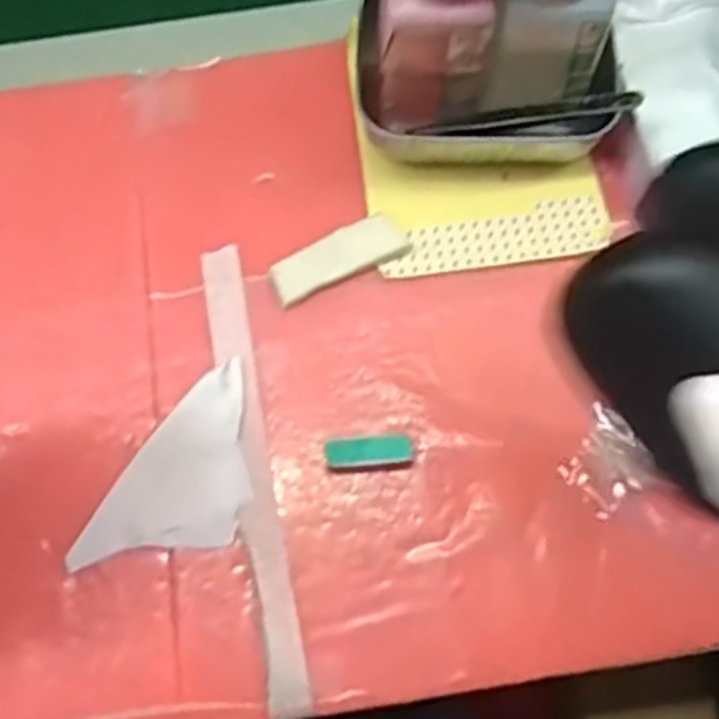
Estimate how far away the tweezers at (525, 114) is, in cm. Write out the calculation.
Edges: (409, 133), (642, 97)
Physical size parallel to the image plane ≈ 12.2 cm
Size in the image = √((642 − 409)² + (133 − 97)²) = 236 px
Focal length ≈ 820 px
Depth = focal length × physical size / size in the image = 820 × 12.2 / 236 = 42.4 cm
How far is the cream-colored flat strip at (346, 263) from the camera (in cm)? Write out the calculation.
Edges: (272, 287), (399, 230)
Physical size parallel to the image plane ≈ 7.3 cm
Size in the image = √((399 − 272)² + (287 − 230)²) = 139 px
Depth = focal length × physical size / size in the image = 820 × 7.3 / 139 = 43.1 cm
